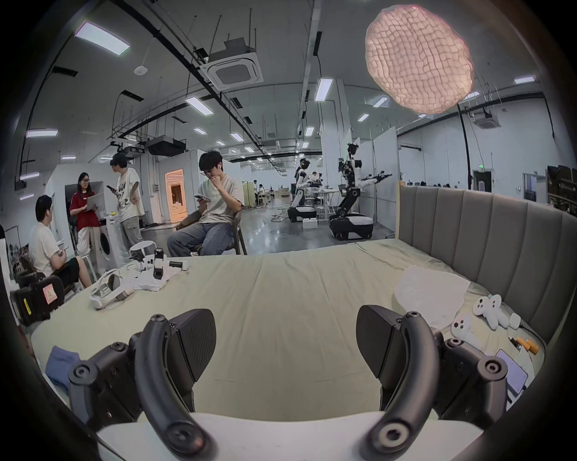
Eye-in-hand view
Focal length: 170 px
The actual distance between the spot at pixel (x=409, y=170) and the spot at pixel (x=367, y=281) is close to 29.1 ft.
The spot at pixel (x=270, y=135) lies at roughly 23.8 ft from the camera.
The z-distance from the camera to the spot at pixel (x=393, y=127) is 6.5 ft.
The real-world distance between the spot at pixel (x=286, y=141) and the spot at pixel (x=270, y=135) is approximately 2.8 ft.
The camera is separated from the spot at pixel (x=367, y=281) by 2.0 ft.
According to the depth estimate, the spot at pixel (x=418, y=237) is 2.5 ft from the camera.
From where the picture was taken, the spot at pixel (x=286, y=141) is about 23.6 ft away.
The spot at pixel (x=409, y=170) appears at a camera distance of 22.0 ft.
